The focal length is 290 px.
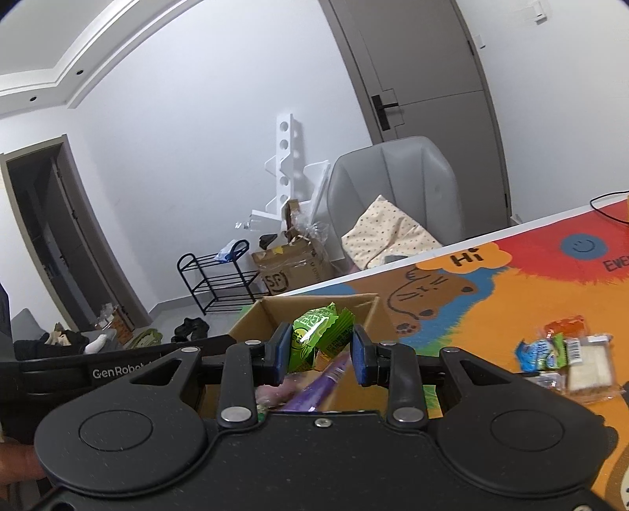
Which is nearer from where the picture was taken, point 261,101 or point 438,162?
point 438,162

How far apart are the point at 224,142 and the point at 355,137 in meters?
0.910

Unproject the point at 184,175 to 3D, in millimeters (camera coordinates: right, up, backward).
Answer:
(-1063, 643, -2011)

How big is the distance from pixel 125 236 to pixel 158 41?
1787mm

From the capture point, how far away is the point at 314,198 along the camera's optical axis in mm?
1807

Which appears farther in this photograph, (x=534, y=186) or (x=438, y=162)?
(x=534, y=186)

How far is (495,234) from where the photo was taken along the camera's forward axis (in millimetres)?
497

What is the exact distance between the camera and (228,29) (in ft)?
4.926

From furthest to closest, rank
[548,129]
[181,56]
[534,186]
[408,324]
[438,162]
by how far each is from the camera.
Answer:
1. [181,56]
2. [534,186]
3. [548,129]
4. [438,162]
5. [408,324]

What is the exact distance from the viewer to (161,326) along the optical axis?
242.7cm

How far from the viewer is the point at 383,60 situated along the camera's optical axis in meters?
1.527

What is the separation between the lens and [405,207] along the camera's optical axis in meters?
1.056

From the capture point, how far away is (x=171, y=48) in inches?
61.79

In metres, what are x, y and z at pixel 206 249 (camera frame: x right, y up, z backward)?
(-0.948, 0.085, -2.267)

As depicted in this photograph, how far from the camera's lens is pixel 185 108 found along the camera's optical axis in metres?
1.785

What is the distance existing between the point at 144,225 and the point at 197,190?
2.282 ft

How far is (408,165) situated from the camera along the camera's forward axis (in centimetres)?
100.1

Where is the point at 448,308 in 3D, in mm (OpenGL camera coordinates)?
(172, -67, -374)

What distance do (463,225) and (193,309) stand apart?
91.50 inches

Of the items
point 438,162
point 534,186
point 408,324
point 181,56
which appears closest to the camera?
point 408,324

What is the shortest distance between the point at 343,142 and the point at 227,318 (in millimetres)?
1525

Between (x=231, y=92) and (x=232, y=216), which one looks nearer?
(x=231, y=92)

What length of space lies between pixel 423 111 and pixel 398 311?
1699mm
